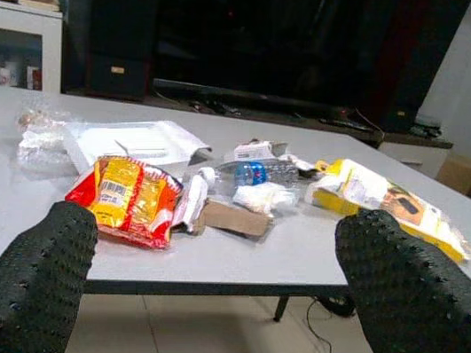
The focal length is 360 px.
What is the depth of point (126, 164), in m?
0.406
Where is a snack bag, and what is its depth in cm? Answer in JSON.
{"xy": [126, 197], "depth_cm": 36.9}
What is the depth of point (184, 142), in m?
0.603
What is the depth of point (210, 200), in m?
0.466
